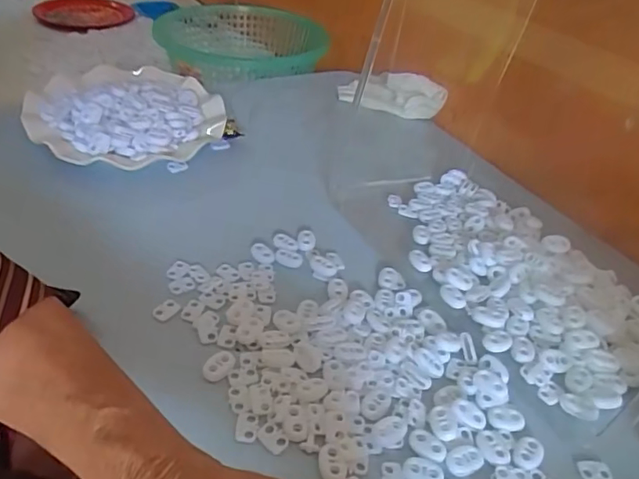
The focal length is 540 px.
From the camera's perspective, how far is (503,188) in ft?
1.716

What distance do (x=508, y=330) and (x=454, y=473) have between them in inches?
4.54

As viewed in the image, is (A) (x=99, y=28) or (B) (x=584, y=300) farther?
(A) (x=99, y=28)

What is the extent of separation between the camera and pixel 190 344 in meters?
0.355

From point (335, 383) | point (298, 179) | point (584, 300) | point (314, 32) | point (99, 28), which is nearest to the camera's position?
point (335, 383)

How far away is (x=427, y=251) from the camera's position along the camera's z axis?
0.441 m

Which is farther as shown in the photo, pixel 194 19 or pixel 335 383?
pixel 194 19

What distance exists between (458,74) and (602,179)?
0.303m

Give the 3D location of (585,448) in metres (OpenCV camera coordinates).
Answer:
(0.157, 0.123, 0.321)

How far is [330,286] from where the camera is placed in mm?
410

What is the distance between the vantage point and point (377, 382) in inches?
13.43

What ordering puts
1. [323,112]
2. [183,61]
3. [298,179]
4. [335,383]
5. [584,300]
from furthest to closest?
[183,61], [323,112], [298,179], [584,300], [335,383]

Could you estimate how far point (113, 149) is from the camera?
48.6 cm

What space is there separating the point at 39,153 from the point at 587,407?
1.531 ft

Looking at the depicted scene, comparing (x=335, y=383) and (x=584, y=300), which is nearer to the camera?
(x=335, y=383)

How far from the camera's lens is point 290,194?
20.17 inches

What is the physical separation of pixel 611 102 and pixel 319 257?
286 mm

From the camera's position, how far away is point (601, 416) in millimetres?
330

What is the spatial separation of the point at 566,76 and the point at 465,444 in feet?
1.126

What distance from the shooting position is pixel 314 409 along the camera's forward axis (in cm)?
31.7

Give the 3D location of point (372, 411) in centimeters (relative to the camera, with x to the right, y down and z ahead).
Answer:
(3.1, 10.2, 32.2)

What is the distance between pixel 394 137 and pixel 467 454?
1.277 ft

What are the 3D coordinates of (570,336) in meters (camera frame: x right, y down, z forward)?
(0.172, 0.066, 0.372)
